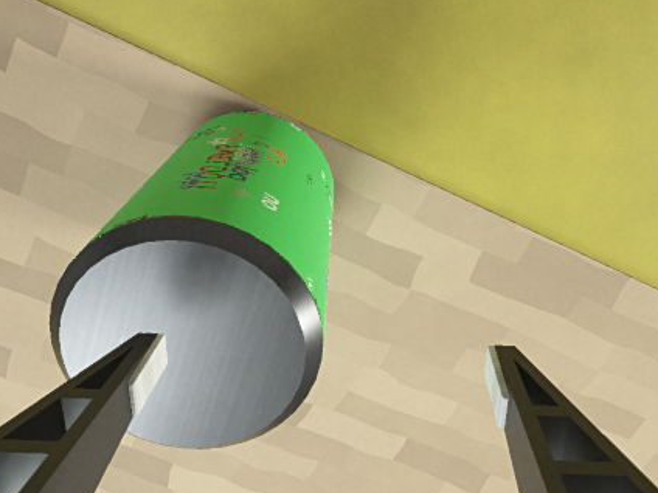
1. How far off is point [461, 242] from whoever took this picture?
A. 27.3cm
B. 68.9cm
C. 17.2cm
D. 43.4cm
A.
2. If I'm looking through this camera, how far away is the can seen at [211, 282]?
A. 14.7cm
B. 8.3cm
A.
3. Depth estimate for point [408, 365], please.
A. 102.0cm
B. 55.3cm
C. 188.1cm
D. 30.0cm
D.
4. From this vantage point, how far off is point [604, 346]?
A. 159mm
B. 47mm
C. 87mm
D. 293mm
D.
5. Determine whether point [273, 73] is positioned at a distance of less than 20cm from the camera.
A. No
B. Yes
A.
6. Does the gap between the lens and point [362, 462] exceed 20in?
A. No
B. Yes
A.
